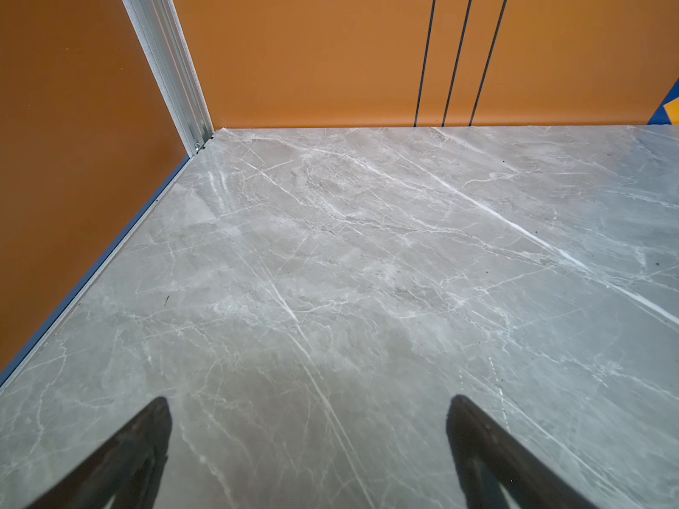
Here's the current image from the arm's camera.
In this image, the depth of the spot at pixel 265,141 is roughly 15 inches.
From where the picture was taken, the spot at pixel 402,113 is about 16 inches away.
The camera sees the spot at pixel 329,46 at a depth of 14 inches.
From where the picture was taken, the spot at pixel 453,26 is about 13 inches away.
